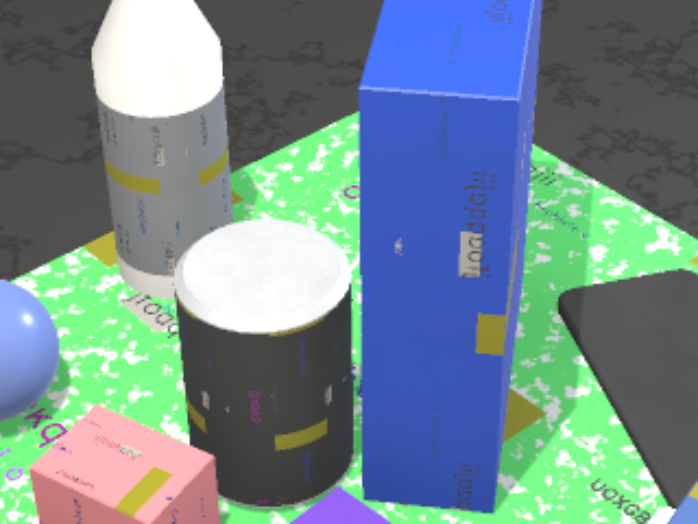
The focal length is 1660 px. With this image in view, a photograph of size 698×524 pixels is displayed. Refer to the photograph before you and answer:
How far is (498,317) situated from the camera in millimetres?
658

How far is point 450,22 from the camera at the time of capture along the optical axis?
63.7cm

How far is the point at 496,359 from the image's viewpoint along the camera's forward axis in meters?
0.671

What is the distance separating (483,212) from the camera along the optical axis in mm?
628

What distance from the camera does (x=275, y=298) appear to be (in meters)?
0.674

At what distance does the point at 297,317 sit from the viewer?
0.667 m
